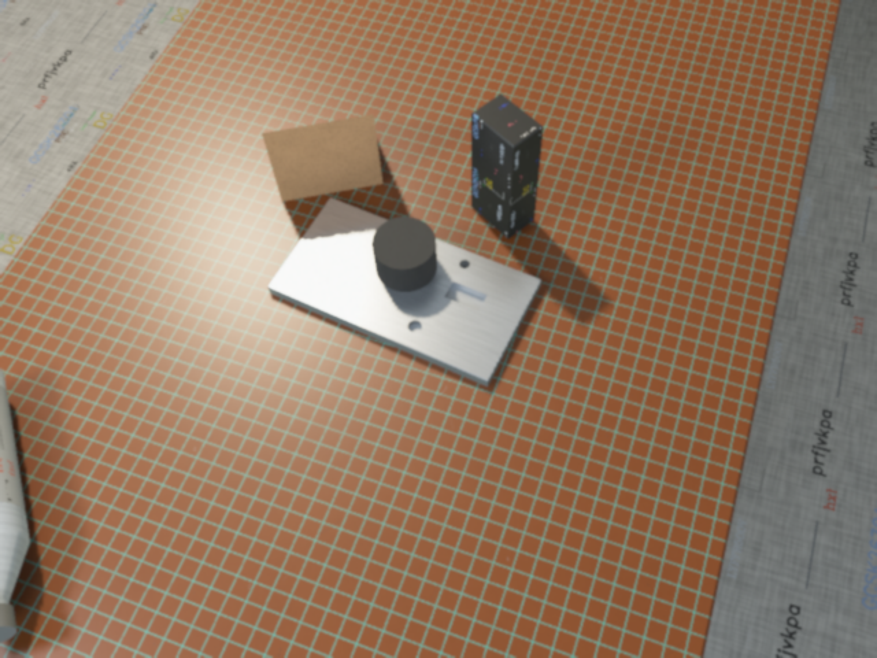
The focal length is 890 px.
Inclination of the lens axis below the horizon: 60°
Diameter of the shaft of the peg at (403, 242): 0.04 m
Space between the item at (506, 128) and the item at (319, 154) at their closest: 0.07 m
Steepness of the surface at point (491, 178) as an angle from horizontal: 90°
